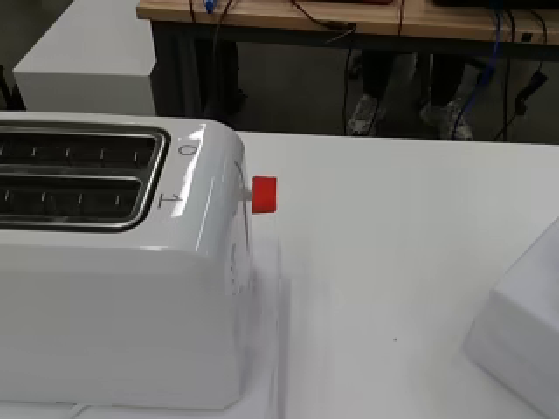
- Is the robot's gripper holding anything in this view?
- No gripper can be seen in this view, and nothing appears to be held.
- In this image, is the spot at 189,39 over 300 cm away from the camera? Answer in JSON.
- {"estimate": false}
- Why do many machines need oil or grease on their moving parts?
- Oil or grease reduces friction and wear between the moving parts.
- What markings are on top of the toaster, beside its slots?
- A dark 0 and 1
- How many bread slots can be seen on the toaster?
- Two slots can be seen on the toaster.
